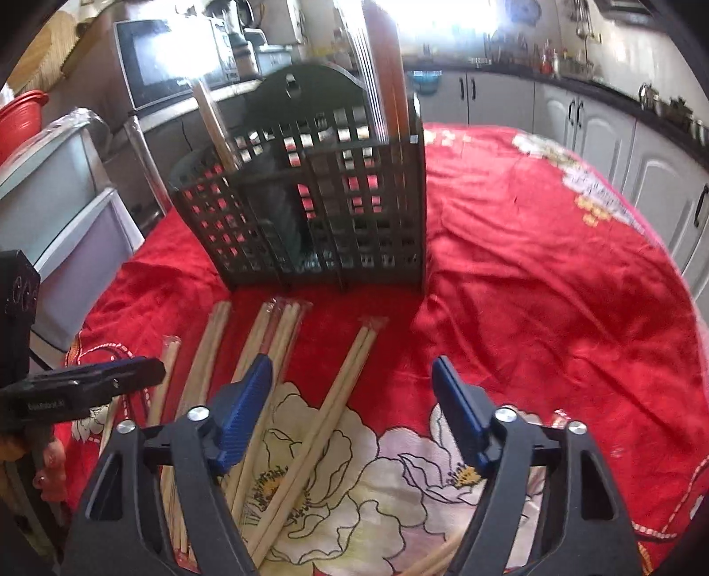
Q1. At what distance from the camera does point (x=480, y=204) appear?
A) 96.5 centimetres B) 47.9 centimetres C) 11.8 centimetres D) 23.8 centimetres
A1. D)

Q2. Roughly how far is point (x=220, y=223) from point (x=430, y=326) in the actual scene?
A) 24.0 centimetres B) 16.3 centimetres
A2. B)

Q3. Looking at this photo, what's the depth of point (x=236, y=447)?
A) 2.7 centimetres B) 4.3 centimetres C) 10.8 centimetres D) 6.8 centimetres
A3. D)

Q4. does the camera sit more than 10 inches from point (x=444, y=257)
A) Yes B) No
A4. B)

